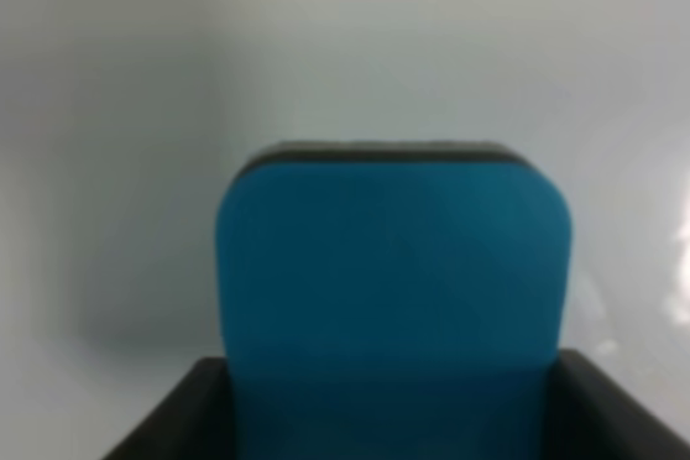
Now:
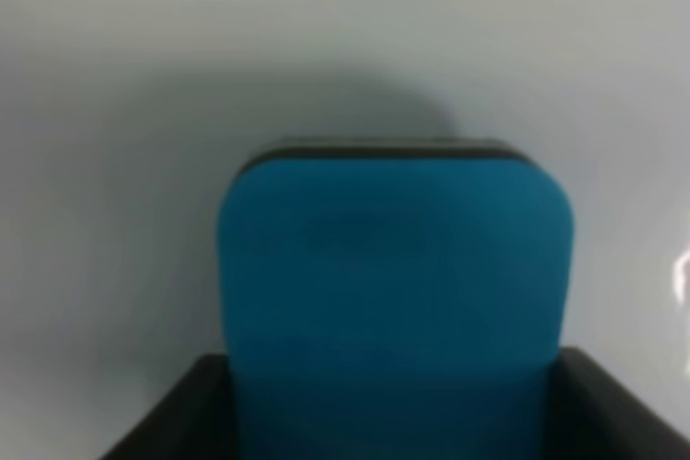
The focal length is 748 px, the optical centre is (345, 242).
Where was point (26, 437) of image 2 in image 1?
out of view
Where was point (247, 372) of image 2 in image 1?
moved
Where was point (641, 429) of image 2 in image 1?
on the gripper
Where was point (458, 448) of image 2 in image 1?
on the gripper
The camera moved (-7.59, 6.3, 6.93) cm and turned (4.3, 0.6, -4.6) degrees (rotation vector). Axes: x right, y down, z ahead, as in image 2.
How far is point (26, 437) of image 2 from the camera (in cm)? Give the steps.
Same point in image 1: out of view, so can't triangulate
Depth by eye ≈ 16.0 cm
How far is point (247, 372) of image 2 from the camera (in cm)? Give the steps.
Same point in image 1: it moved, so can't triangulate
Depth by eye ≈ 11.7 cm
